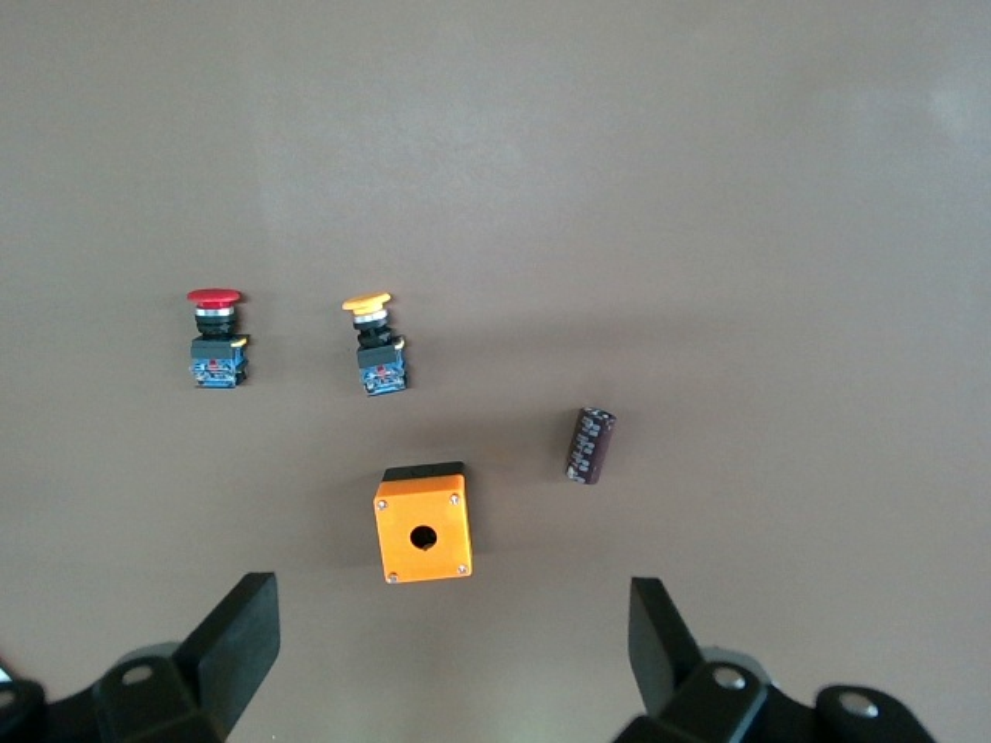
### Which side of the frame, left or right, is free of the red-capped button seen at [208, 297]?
right

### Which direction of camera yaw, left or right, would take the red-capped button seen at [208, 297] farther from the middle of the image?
right

